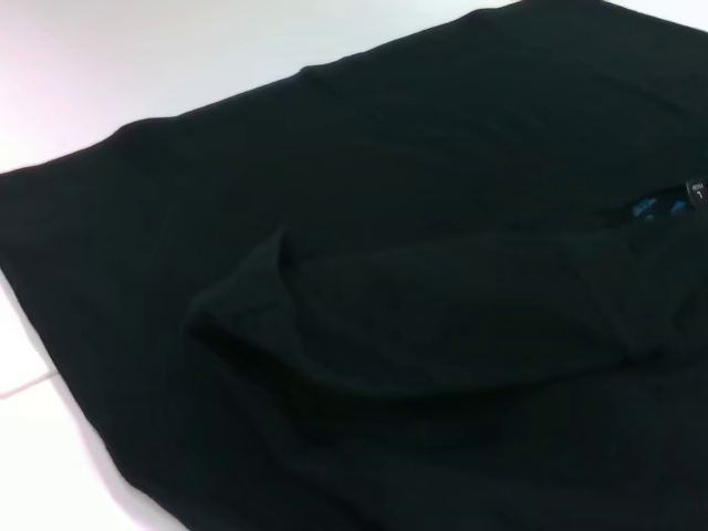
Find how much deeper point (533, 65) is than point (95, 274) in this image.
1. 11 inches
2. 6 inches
2. 6 inches
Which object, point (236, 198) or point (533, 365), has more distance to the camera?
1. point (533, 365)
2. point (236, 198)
2. point (236, 198)
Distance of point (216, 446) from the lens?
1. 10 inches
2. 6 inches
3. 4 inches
1. 10 inches
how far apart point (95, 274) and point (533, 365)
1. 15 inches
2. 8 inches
2. 8 inches
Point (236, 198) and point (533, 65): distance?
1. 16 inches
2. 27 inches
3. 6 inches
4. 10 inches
4. 10 inches
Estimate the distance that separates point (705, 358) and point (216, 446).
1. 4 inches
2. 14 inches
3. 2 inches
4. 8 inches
4. 8 inches
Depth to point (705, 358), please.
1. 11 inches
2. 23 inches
1. 11 inches
